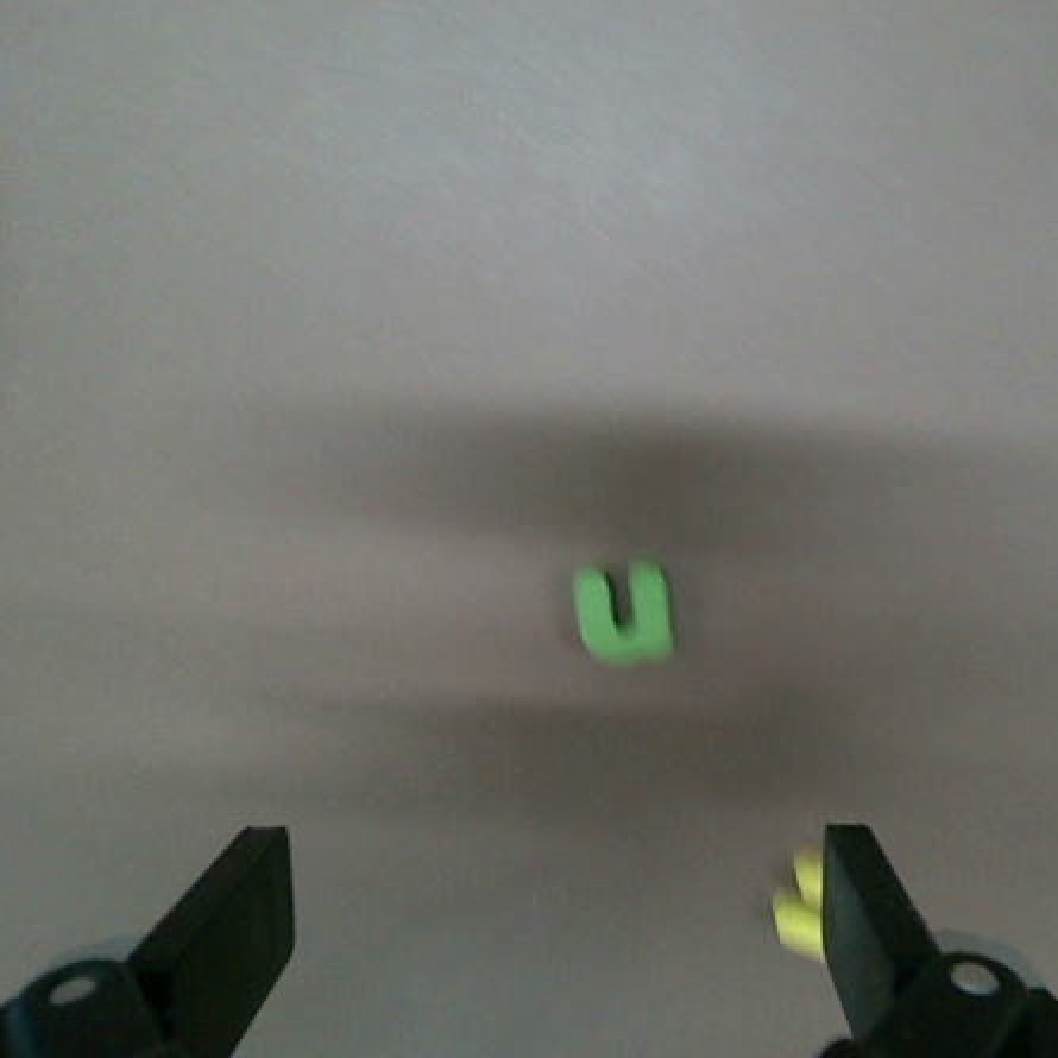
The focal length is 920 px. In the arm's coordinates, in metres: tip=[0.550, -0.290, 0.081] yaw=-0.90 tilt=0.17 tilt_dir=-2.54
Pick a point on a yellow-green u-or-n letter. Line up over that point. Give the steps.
Yellow-green u-or-n letter: pixel (621, 635)
Going straight down, the gripper lands at: (580, 648)
Offset right in the picture: about 0.011 m
Offset up in the picture: about 0.004 m
Picture right, in the arm's axes = (cos(yaw), sin(yaw)) = (cos(-0.90), sin(-0.90)) = (0.622, -0.783)
Picture up, in the arm's axes = (-sin(yaw), cos(yaw)) = (0.783, 0.622)
Move = offset right * picture right + offset up * picture up = 0.011 * (0.622, -0.783) + 0.004 * (0.783, 0.622) = (0.010, -0.006) m
Goal = tip + move = (0.550, -0.290) + (0.010, -0.006) = (0.560, -0.296) m
Length of the move = sqrt(0.010^2 + (-0.006)^2) = 0.012 m
Already lined up (within 0.02 m)? 0.012 < 0.02, so yes
